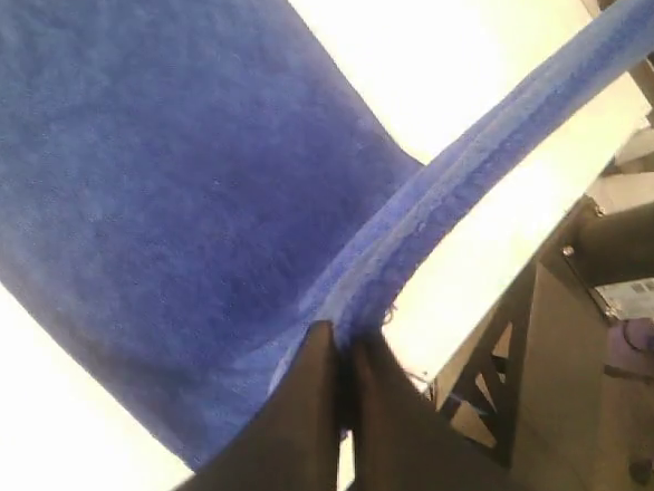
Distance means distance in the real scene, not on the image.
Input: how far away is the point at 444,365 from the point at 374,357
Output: Approximately 34.8 cm.
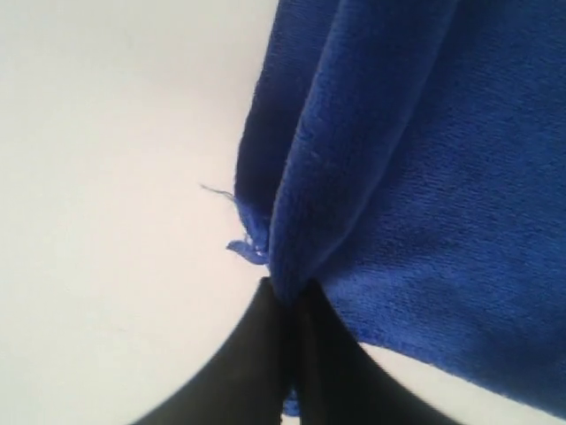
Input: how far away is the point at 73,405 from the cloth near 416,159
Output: Approximately 27.5 cm.
